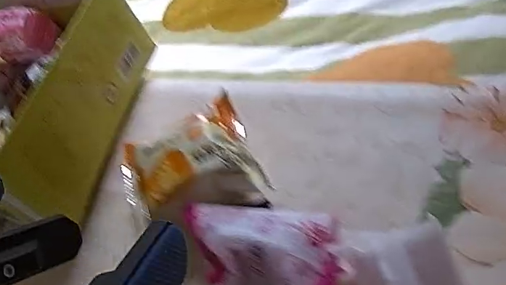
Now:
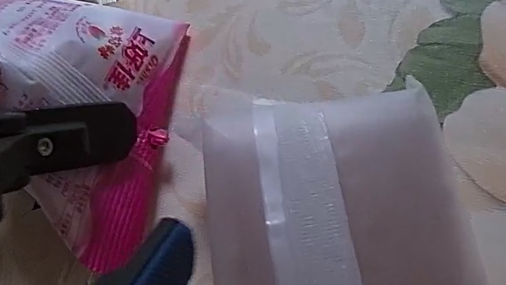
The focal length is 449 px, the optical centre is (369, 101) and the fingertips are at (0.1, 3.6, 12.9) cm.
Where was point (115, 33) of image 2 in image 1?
[303, 225]
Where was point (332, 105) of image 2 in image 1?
[400, 233]
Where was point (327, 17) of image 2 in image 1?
[384, 187]
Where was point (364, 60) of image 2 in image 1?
[405, 207]
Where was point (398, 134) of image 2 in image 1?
[428, 240]
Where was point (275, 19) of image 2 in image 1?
[356, 190]
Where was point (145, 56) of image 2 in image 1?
[321, 231]
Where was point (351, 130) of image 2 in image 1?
[411, 242]
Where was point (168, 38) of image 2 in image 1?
[328, 223]
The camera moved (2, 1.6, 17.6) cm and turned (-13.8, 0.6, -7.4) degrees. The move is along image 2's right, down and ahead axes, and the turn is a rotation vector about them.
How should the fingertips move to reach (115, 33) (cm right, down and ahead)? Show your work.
Match in image 1: (303, 225)
Lens distortion: too large to triangulate
Depth by eye ≈ 13.2 cm
Right of the camera ≈ -8.5 cm
Down from the camera ≈ -2.3 cm
Offset = (right, down, depth) − fingertips = (-8.5, -2.3, 13.2) − (0.1, 3.6, 12.9) = (-8.6, -5.9, 0.3) cm
If I closed now, would that point be between the fingertips? no
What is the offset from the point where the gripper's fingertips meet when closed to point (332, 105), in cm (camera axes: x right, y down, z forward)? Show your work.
Match in image 1: (400, 233)
Lens distortion: small
Without the rotation = (400, 233) rotated by (13.8, -0.6, 7.4) degrees = (384, 124)
Parallax in x = 384 − 332 = 52 px
Pixels from centre = 384 − 369 = 15 px
Depth = (focal length × move right − pixels from centre × move ahead) ÷ parallax = (449 × 2 − 15 × 17.6) ÷ 52 = (898 − 264) ÷ 52 = 634 ÷ 52 = 12.2 cm
Right of the camera = (x − centre x) × depth ÷ focal length = (332 − 369) × 12.2 ÷ 449 = -1.0 cm
Down from the camera = (y − centre y) × depth ÷ focal length = (105 − 101) × 12.2 ÷ 449 = 0.1 cm
Offset = (right, down, depth) − fingertips = (-1.0, 0.1, 12.2) − (0.1, 3.6, 12.9) = (-1.1, -3.5, -0.7) cm
If I closed now, would that point be between the fingertips? no
